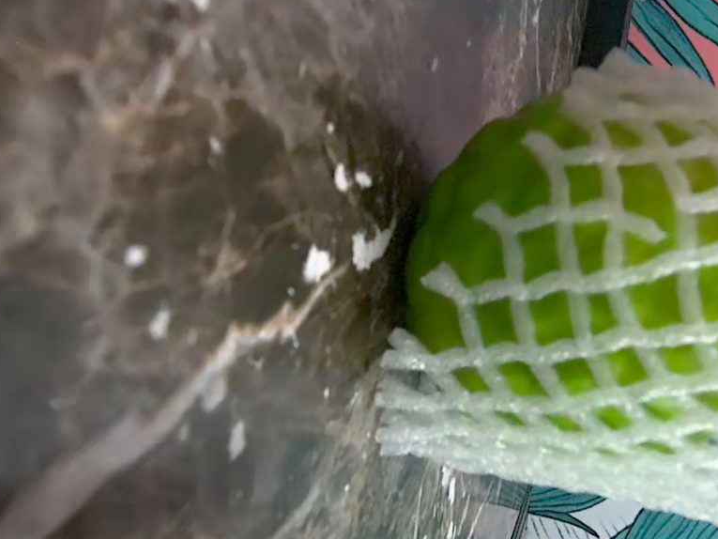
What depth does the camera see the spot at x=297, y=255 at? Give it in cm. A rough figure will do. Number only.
9

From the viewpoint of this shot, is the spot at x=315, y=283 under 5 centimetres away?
nope

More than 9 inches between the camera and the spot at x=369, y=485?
nope

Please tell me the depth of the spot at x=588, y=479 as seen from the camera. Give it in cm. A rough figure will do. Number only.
12

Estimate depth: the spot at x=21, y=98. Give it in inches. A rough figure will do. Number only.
2

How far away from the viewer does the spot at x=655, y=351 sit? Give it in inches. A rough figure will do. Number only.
4

